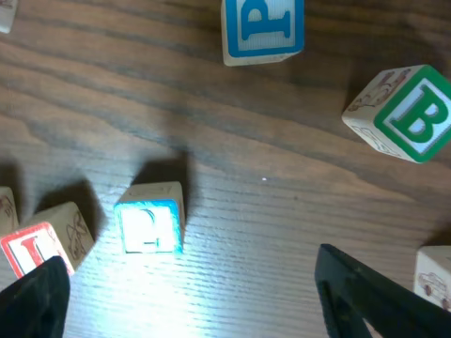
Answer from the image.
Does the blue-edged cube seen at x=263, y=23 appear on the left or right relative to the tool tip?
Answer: Right
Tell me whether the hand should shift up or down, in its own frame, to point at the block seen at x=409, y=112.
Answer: Up
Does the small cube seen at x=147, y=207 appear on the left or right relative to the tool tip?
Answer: Left
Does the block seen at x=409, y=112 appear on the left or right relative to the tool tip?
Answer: Right
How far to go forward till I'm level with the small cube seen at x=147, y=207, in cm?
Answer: 4.6 centimetres
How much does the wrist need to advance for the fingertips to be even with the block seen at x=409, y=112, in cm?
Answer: 4.9 centimetres
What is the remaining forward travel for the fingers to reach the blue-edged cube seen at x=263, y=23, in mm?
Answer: 59 millimetres
